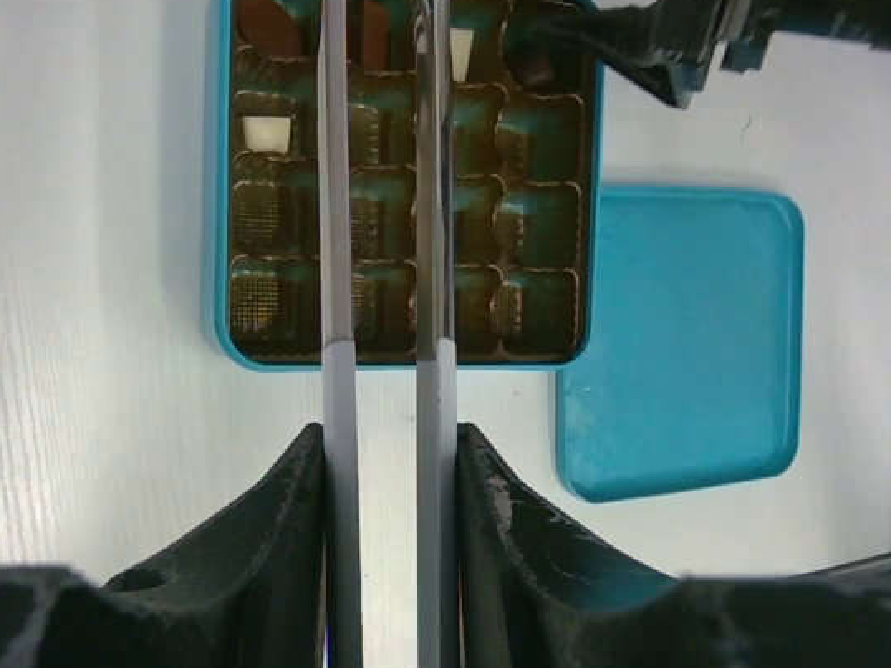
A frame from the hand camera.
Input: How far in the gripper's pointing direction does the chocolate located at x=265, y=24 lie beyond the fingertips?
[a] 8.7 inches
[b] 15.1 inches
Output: [a]
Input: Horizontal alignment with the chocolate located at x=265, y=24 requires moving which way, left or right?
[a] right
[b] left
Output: [b]
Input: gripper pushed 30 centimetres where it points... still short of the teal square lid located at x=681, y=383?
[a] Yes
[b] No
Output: [b]
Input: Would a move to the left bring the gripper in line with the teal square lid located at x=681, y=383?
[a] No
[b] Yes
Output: [a]
